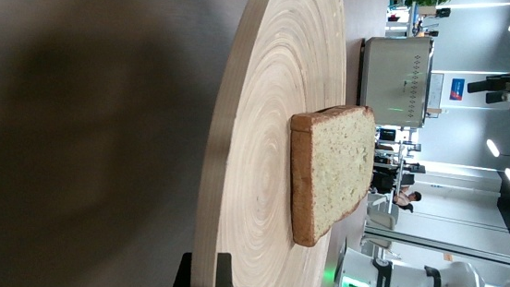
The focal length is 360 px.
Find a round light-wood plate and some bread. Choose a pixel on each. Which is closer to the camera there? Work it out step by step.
Round light-wood plate: at (285, 69), depth ~ 24.9 cm
Bread: at (333, 139), depth ~ 31.2 cm
Compare the depths: 24.9 < 31.2
Closer to the camera: round light-wood plate
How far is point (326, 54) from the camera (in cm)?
30.6
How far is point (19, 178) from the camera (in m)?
0.16
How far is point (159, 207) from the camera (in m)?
0.25
